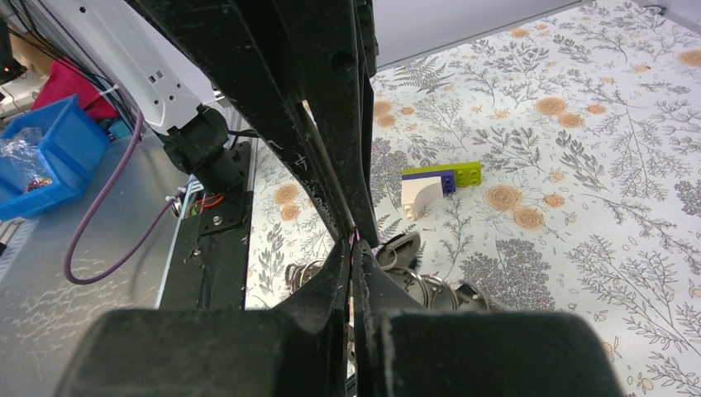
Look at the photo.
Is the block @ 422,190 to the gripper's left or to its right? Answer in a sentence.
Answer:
To line up with the block @ 422,190, the gripper must shift right.
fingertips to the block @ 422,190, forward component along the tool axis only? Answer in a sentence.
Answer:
The fingertips would draw even with the block @ 422,190 after a forward move of 207 mm.
